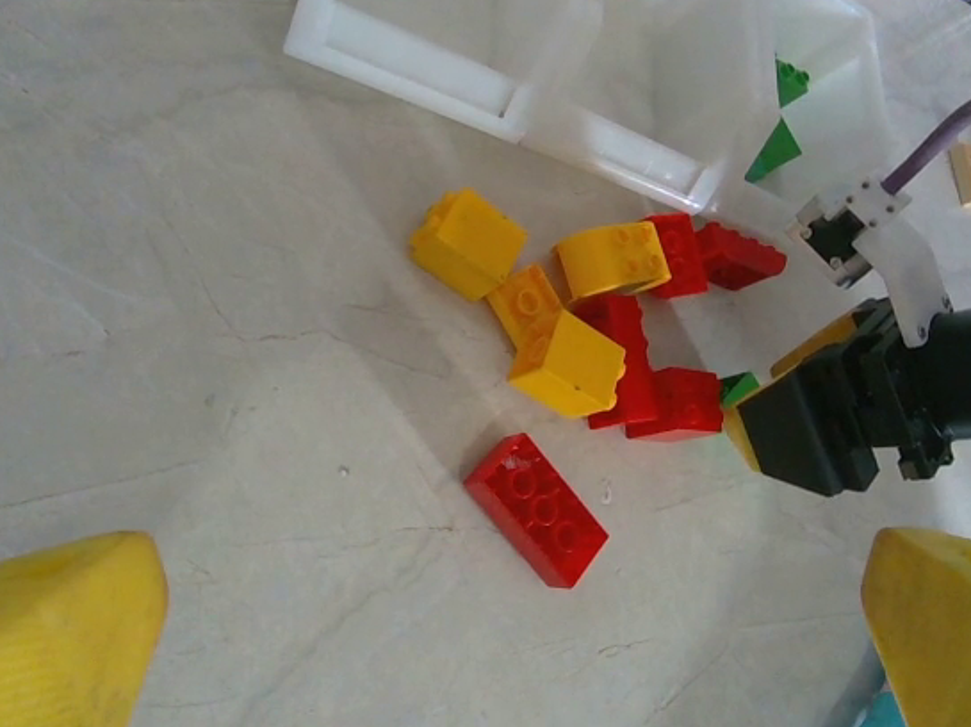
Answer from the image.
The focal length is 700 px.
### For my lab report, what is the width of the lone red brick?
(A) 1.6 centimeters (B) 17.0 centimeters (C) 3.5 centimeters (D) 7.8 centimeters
C

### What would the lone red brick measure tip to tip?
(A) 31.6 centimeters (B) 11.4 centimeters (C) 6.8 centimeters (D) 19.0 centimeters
C

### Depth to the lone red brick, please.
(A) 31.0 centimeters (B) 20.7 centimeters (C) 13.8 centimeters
A

